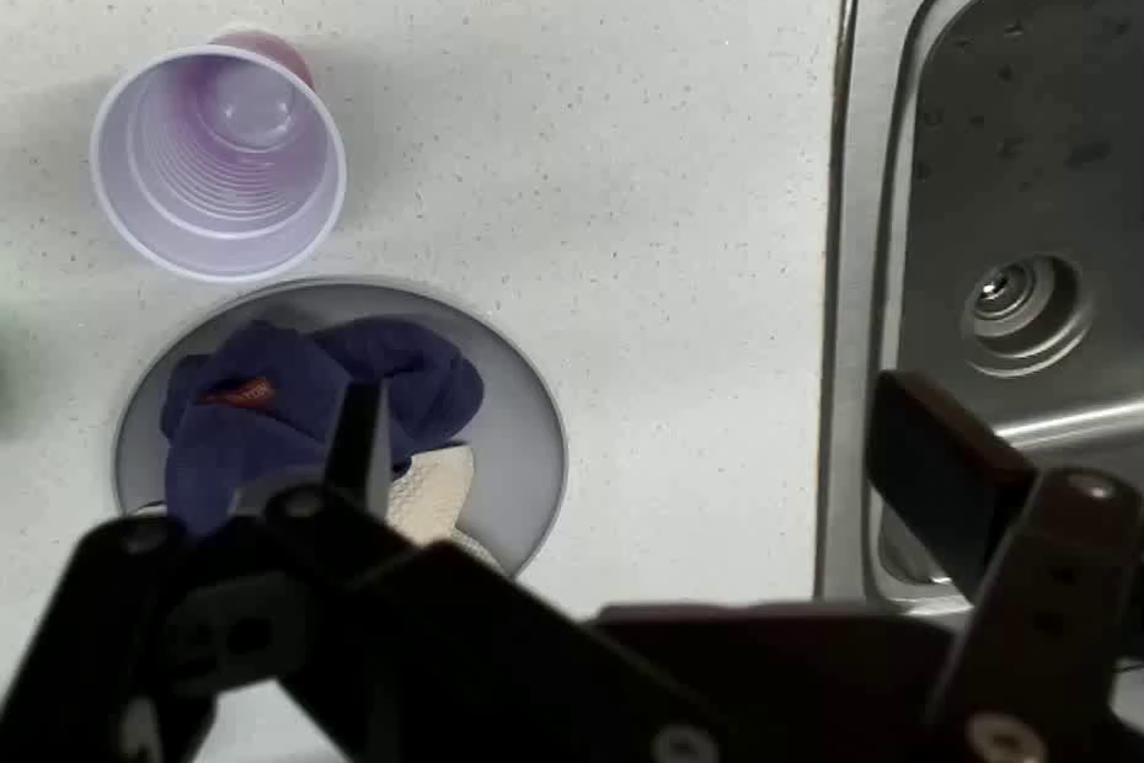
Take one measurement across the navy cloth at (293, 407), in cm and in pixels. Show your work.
Real size ≈ 15.5 cm
Edges: (170, 446), (460, 355)
Size in pixels = √((460 − 170)² + (446 − 355)²) = 304 px
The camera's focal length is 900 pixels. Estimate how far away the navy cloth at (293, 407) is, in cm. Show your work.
Distance = focal length × real size / size in pixels = 900 × 15.5 / 304 = 45.9 cm
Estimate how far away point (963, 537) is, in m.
0.13
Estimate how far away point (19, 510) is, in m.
0.53
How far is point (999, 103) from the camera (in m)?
0.61
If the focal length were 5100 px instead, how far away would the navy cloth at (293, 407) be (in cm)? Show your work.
Distance = focal length × real size / size in pixels = 5100 × 15.5 / 304 = 260.0 cm
